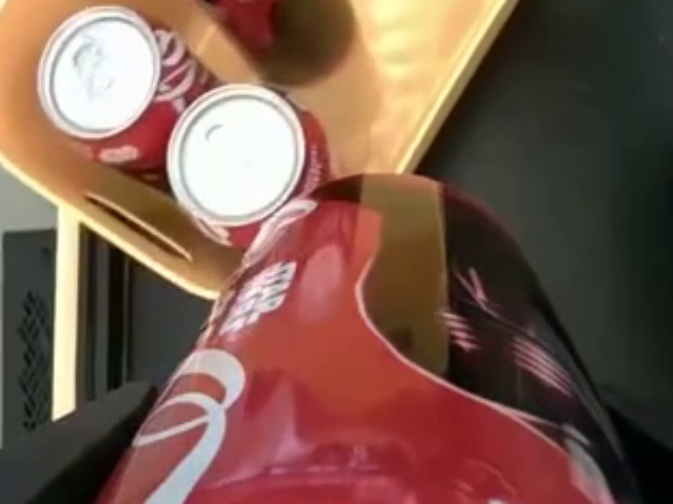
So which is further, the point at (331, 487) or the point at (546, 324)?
the point at (546, 324)
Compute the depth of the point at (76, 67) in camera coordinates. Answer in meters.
0.281 m
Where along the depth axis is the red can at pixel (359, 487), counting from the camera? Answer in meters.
0.056 m
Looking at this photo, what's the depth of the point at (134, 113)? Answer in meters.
0.274 m
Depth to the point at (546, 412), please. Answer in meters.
0.071 m
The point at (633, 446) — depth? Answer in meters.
0.088 m
